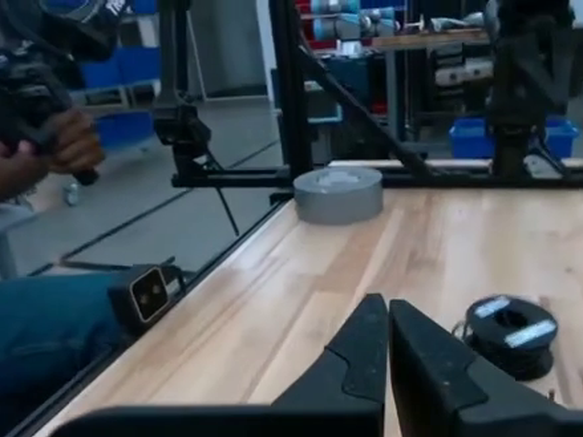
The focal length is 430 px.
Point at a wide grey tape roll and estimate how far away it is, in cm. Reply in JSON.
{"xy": [337, 191], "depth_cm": 60.2}
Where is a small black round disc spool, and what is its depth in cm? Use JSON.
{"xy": [511, 327], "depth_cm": 32.5}
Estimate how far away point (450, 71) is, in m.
0.393
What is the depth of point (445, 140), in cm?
274.7
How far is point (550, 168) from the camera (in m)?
0.702
